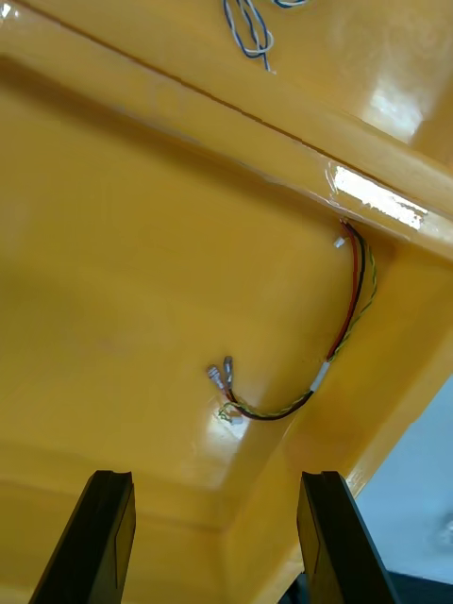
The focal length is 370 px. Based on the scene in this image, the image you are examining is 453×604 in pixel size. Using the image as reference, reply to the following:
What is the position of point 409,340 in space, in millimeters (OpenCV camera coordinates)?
(100, 20, 193)

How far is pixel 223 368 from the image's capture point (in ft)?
0.814

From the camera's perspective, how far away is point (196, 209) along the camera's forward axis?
20.6cm

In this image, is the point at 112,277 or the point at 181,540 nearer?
the point at 112,277

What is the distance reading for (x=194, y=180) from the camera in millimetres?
200

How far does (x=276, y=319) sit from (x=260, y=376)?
0.043 m

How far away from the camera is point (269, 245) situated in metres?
0.217

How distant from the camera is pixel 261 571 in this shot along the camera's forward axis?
0.250 m

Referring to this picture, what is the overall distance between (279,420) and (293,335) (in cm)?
7.0

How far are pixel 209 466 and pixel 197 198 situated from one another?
197mm

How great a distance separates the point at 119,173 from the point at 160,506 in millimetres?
251

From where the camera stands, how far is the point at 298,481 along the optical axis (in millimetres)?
246

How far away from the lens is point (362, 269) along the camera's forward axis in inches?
8.85

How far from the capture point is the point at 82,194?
0.199 meters

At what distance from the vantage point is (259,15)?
167 millimetres

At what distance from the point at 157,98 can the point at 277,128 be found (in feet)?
0.144

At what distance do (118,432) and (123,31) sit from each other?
234mm

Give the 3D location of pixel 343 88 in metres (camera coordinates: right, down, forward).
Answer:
(0.064, -0.108, 0.187)

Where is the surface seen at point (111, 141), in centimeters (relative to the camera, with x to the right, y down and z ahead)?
(-5.4, -8.2, 18.9)

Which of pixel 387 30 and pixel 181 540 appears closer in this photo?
pixel 387 30

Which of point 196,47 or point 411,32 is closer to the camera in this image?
point 196,47

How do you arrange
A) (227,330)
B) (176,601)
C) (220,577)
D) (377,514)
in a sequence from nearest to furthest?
(227,330) < (176,601) < (220,577) < (377,514)

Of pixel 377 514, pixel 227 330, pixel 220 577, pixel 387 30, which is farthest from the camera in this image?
pixel 377 514
